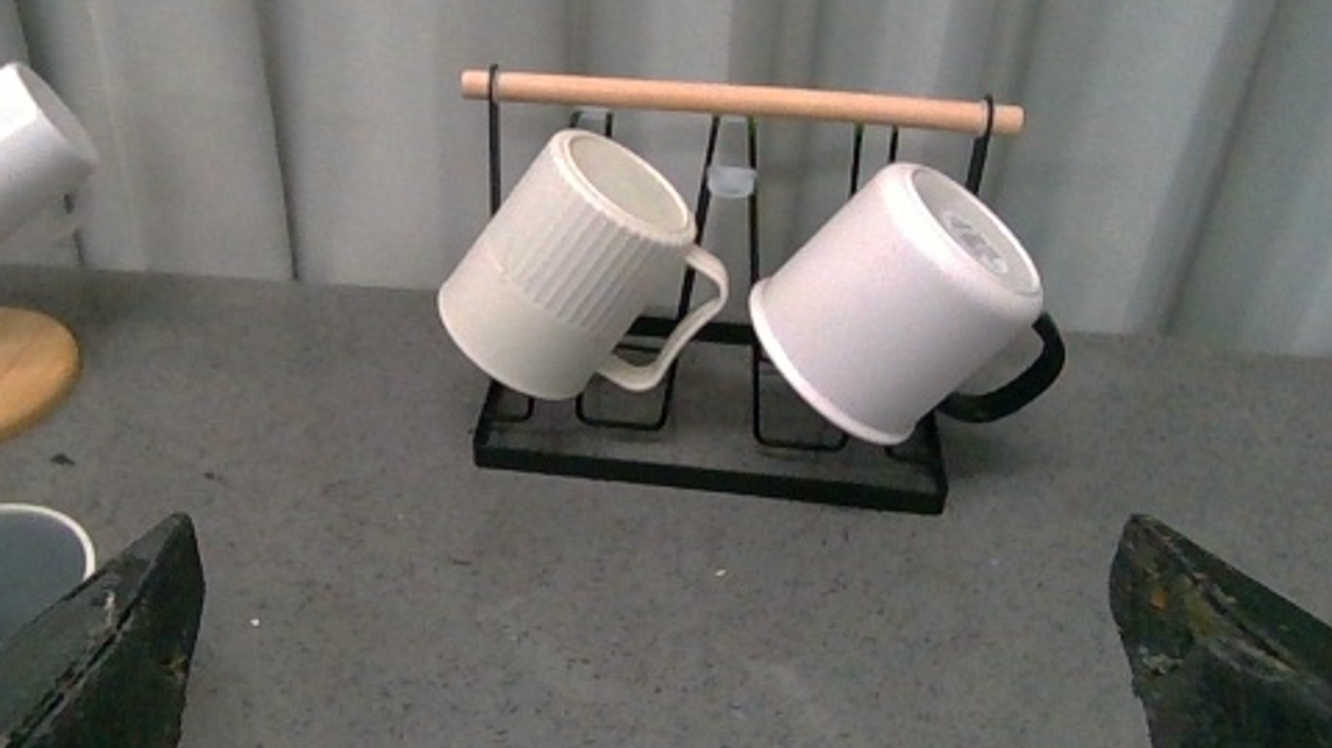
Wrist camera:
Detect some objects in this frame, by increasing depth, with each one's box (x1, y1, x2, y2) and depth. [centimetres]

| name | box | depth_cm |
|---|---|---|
| white mug | [748, 164, 1065, 445] | 43.0 |
| white mug | [437, 128, 729, 400] | 47.1 |
| black dish rack | [473, 70, 998, 514] | 57.0 |

